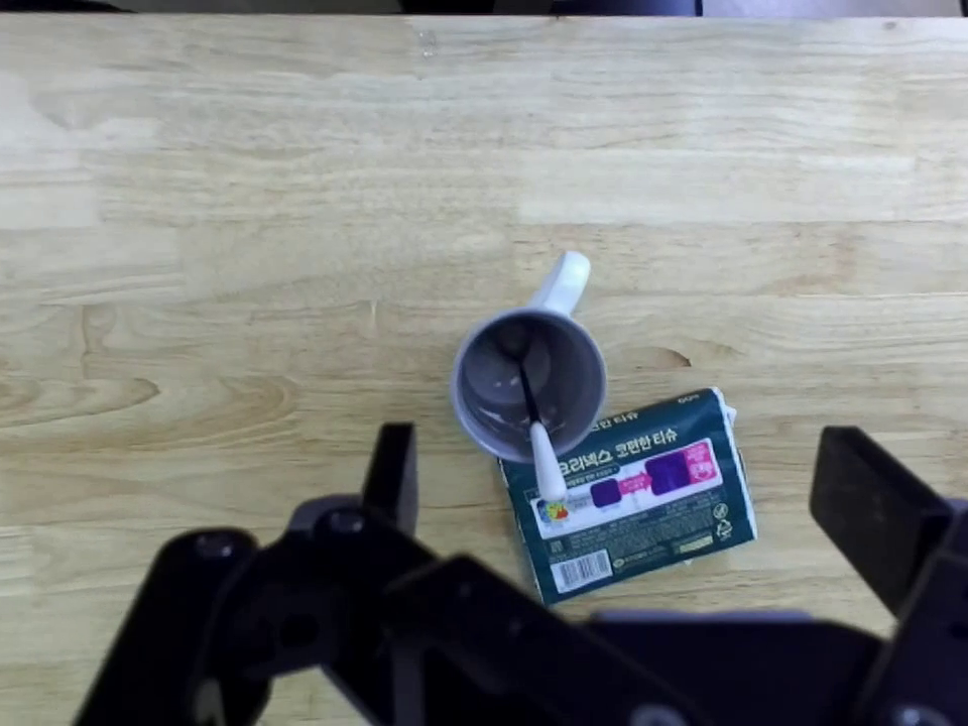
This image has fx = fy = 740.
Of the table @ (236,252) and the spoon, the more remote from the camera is the table.
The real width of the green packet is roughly 11 centimetres.
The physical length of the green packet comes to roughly 16 centimetres.
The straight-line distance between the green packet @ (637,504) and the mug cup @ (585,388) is 12 centimetres.
